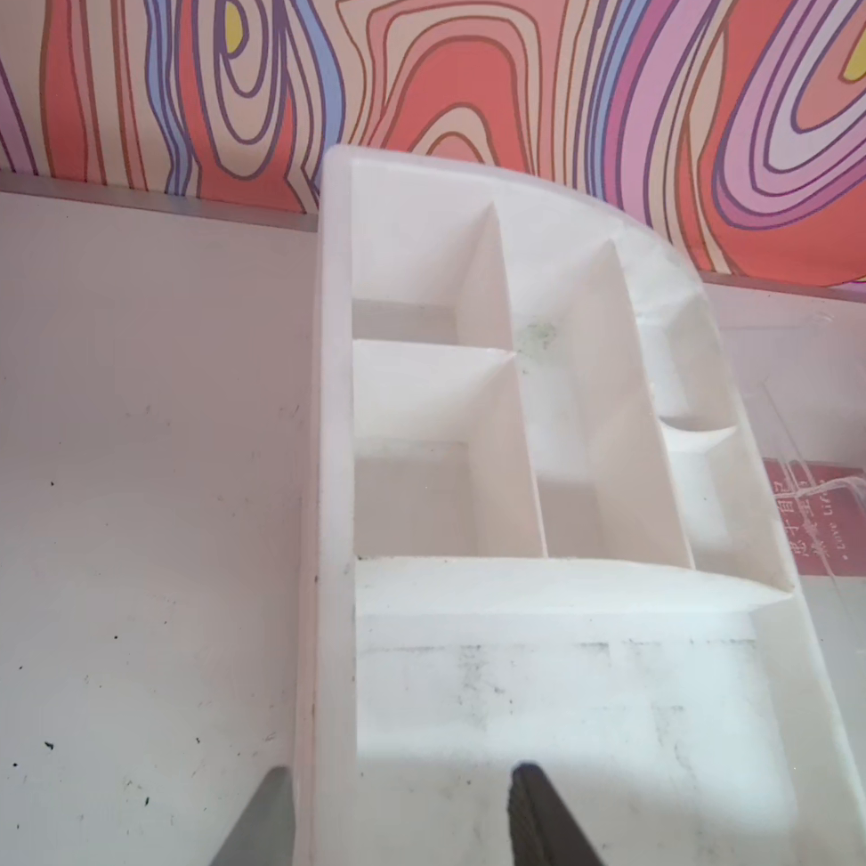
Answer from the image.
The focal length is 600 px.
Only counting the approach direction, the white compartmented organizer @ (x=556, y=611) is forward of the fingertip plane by 10 cm.
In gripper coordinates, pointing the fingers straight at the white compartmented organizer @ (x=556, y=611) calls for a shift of 5 cm right and 5 cm down.
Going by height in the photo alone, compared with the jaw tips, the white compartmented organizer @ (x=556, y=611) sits higher.
